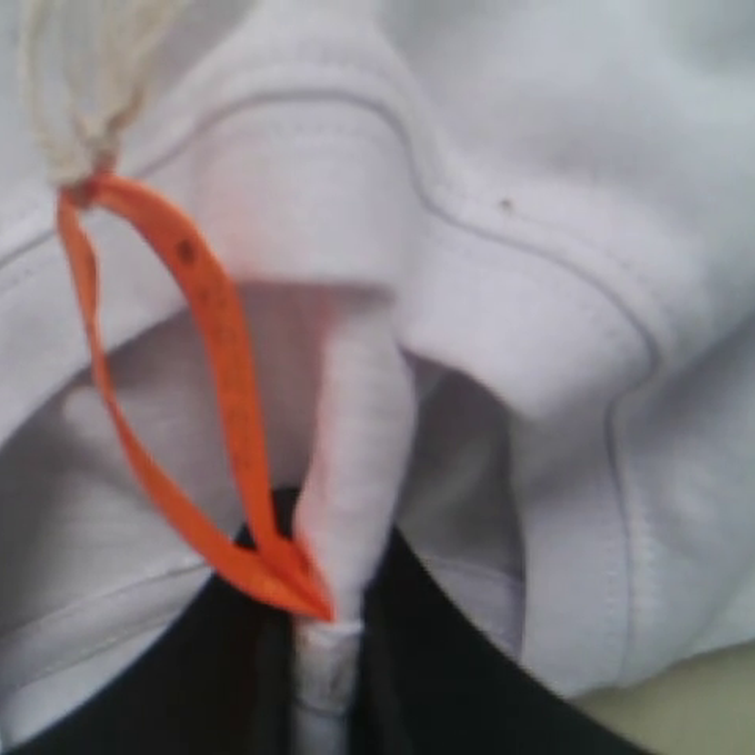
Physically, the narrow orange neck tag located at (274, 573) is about five centimetres in length.
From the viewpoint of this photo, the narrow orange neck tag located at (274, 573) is nine centimetres away.
